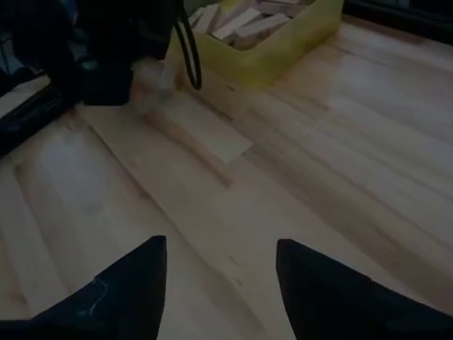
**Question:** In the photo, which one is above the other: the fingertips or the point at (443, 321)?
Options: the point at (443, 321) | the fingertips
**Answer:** the fingertips

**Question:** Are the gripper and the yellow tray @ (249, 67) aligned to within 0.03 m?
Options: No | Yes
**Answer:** No

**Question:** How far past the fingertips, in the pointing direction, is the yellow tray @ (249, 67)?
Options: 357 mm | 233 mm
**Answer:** 357 mm

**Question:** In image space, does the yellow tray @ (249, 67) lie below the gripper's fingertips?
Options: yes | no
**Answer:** no

